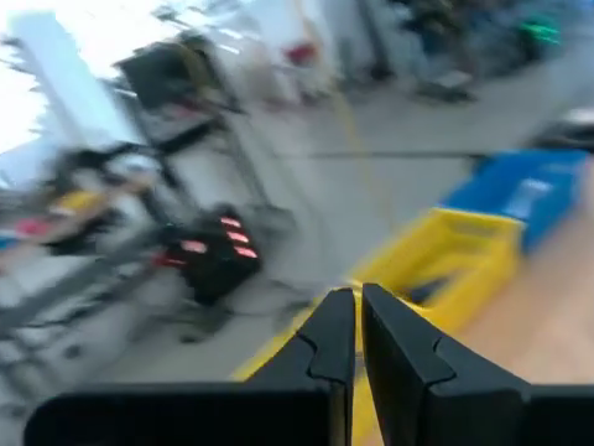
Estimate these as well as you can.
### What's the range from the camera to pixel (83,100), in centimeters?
271.0 cm

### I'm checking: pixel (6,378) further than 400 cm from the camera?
No

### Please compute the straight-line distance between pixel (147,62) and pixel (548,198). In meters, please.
1.918 m

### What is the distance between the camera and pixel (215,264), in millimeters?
2301 mm

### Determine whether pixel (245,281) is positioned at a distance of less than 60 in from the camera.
No

